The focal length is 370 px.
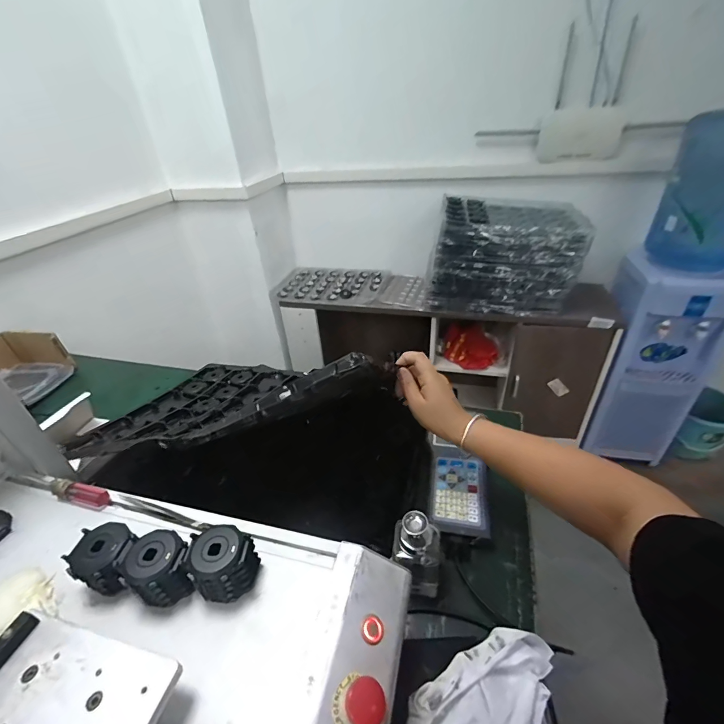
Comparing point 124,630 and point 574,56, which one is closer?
point 124,630

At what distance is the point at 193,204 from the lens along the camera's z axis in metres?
1.348

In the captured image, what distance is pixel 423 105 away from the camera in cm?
145.4

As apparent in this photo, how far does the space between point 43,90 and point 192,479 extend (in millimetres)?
1501

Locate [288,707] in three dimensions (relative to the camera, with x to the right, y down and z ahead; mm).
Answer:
(-54, 252, 273)

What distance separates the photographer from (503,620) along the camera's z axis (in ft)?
1.407

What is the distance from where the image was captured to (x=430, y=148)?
153.9 cm

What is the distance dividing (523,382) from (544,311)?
31.3 cm

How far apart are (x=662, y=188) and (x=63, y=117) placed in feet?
6.363

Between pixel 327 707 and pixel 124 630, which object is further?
pixel 124 630

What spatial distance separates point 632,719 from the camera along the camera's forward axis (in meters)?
0.875

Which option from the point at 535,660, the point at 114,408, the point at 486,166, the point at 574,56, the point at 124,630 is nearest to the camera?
the point at 124,630

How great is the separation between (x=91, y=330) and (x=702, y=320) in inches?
87.84

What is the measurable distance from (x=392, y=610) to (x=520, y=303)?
110.3 cm

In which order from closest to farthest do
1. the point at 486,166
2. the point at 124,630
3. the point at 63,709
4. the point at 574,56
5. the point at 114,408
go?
the point at 63,709, the point at 124,630, the point at 114,408, the point at 574,56, the point at 486,166

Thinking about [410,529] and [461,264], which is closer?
[410,529]

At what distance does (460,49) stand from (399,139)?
385mm

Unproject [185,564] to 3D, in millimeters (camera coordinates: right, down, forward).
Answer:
(-151, 174, 319)

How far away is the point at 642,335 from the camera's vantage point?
4.003ft

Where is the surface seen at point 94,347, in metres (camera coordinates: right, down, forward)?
(-1.107, -0.060, 1.547)

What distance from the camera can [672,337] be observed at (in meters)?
1.246

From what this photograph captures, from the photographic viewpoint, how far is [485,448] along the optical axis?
18.44 inches

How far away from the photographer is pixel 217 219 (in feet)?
4.456
